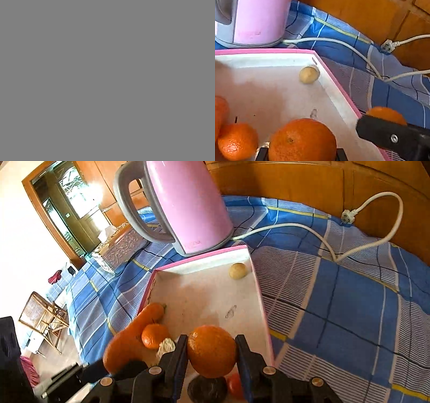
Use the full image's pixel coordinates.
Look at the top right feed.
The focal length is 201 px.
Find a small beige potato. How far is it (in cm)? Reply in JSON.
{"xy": [309, 74], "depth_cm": 29.1}
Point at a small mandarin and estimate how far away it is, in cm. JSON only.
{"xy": [238, 141], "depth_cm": 16.6}
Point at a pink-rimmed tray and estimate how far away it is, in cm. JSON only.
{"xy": [277, 66], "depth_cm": 30.7}
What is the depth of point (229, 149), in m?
0.164
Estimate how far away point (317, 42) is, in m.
0.407
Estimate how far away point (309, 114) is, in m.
0.258
